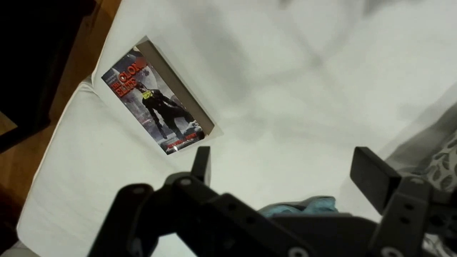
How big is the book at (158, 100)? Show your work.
True span ≈ 16.9 cm
Edges: (123, 56), (193, 143)
Apparent span = √((193 - 123)² + (143 - 56)²) = 112 px
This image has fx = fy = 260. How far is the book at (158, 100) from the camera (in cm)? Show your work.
Distance from the camera = focal length × true span / apparent span = 260 × 16.9 / 112 = 39.2 cm
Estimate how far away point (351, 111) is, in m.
0.370
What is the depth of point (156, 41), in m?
0.400
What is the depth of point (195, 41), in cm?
38.3
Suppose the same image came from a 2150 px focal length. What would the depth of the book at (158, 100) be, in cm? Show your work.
Distance from the camera = focal length × true span / apparent span = 2150 × 16.9 / 112 = 324.4 cm
